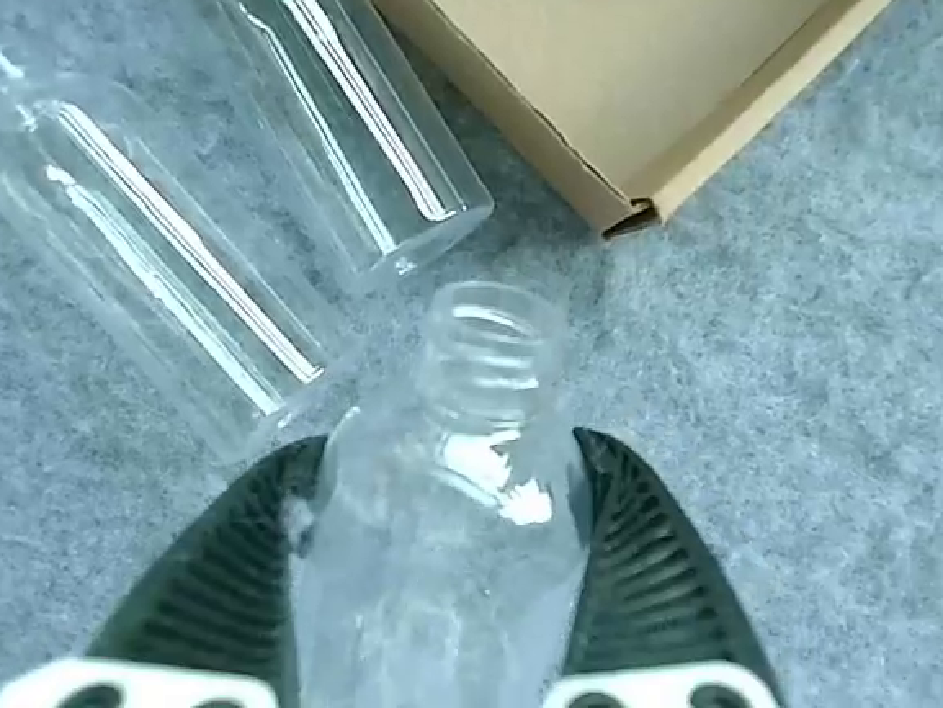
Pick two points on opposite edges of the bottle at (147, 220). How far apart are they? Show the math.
True size ~ 4.6 cm
Opposite edges: (71, 289), (203, 170)
Size in the image = sqrt((203 - 71)**2 + (289 - 170)**2) = 178 px
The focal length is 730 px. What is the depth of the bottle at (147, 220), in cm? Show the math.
Distance = focal length * true size / size in the image = 730 * 4.6 / 178 = 18.9 cm
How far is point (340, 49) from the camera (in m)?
0.17
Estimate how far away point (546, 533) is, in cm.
12.0
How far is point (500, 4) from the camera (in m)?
0.20
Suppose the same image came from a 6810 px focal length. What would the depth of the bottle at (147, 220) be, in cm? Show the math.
Distance = focal length * true size / size in the image = 6810 * 4.6 / 178 = 176.0 cm
